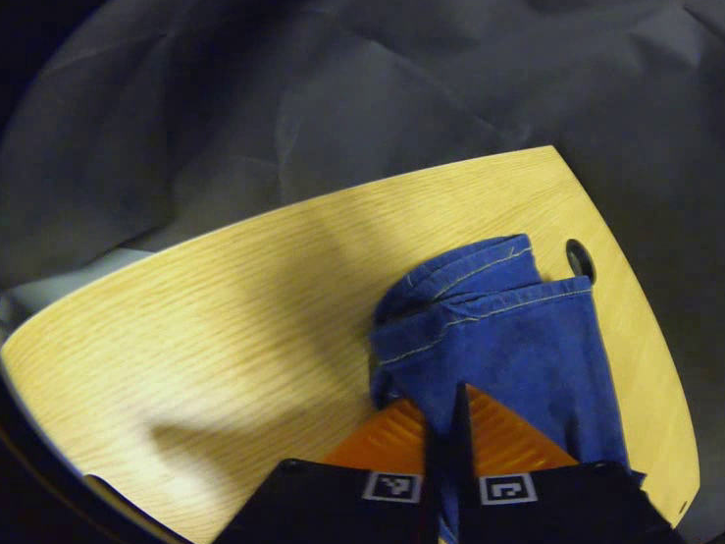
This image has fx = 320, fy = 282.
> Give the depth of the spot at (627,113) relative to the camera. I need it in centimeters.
Approximately 23.6 centimeters
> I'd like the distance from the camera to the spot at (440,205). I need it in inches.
Approximately 7.7 inches
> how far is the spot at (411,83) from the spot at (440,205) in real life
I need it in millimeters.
Approximately 271 millimeters
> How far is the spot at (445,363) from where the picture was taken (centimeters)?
Approximately 13.3 centimeters
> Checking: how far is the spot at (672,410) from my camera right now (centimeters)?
Approximately 25.4 centimeters
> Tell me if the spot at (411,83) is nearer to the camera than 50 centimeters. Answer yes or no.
Yes
